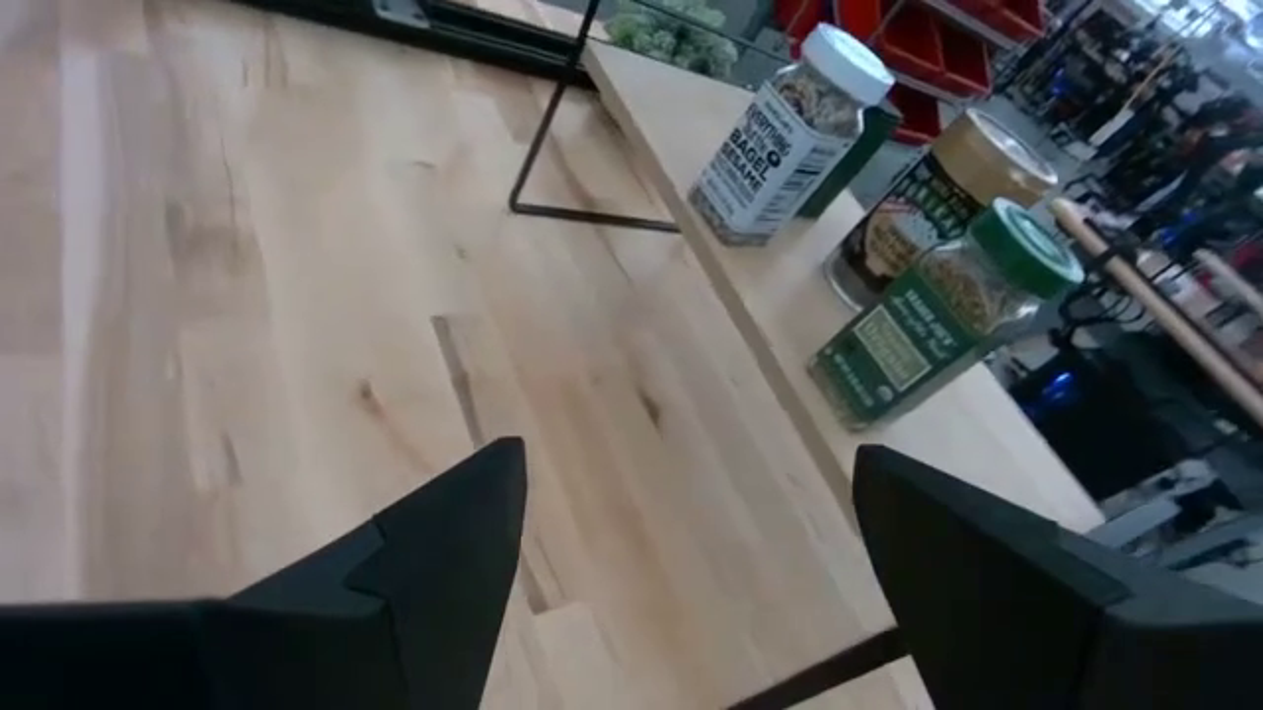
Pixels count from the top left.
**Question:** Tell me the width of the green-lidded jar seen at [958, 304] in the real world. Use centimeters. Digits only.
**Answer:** 4.7

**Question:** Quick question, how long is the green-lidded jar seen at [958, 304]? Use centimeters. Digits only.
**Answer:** 10.9

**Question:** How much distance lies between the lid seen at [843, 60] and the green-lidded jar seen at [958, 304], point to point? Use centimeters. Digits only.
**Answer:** 12.1

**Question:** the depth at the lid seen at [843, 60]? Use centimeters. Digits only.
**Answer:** 28.3

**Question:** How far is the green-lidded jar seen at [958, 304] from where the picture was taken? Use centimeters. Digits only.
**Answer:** 24.9

